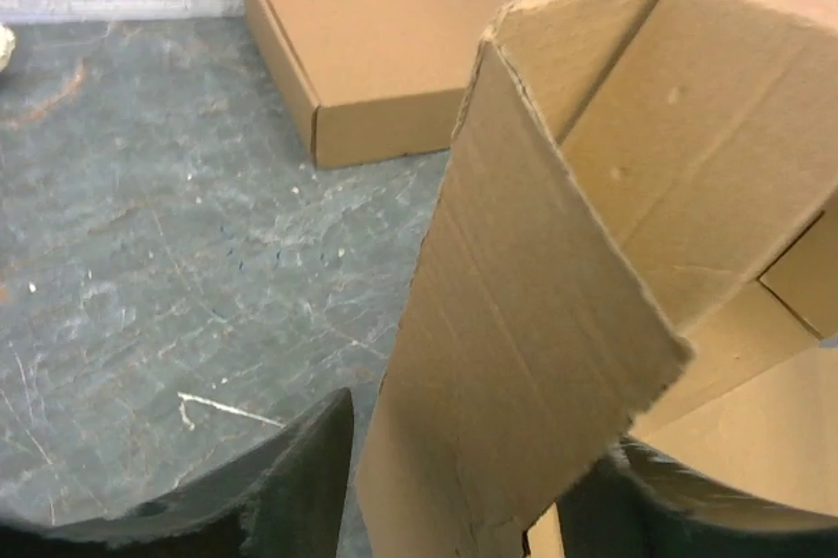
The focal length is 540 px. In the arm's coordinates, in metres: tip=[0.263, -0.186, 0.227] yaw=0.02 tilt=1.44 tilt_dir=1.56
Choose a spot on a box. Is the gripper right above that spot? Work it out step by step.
Box: pixel (661, 196)
Where the gripper would land: (442, 400)
Error right in the picture ≈ 0.037 m
Error up in the picture ≈ 0.027 m
Picture right, in the arm's axes = (cos(yaw), sin(yaw)) = (cos(0.02), sin(0.02)) = (1.000, 0.020)
Picture up, in the arm's axes = (-sin(yaw), cos(yaw)) = (-0.020, 1.000)
Move = error right × picture right + error up × picture up = 0.037 × (1.000, 0.020) + 0.027 × (-0.020, 1.000) = (0.036, 0.028) m
New position = tip + move = (0.263, -0.186) + (0.036, 0.028) = (0.299, -0.158) m
Distance to move = √(0.036² + 0.028²) = 0.046 m
Lined up (within 0.02 m)? 0.046 ≥ 0.02, so no
